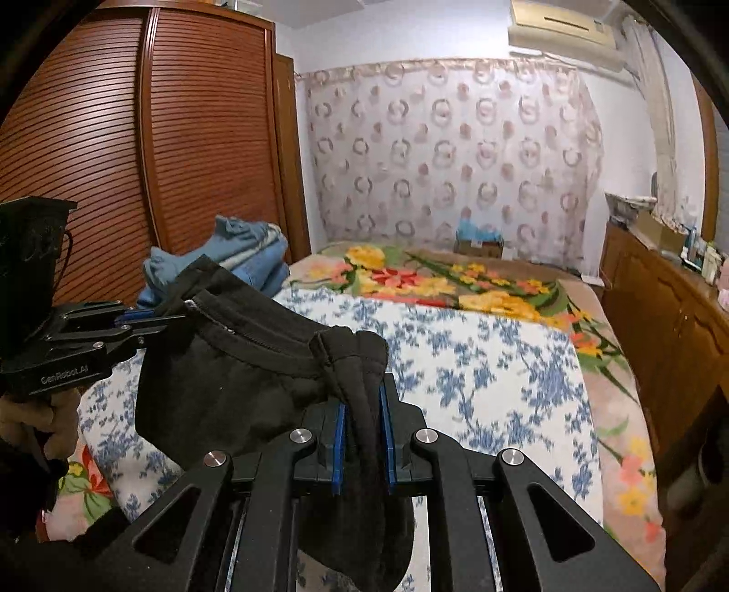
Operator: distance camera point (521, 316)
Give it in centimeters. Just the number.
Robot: 89.8
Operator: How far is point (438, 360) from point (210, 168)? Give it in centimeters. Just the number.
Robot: 108.6
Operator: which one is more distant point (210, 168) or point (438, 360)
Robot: point (210, 168)
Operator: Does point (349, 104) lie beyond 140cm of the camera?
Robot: Yes.
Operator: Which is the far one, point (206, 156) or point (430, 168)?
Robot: point (430, 168)
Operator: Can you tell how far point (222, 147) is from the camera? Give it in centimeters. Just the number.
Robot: 92.3
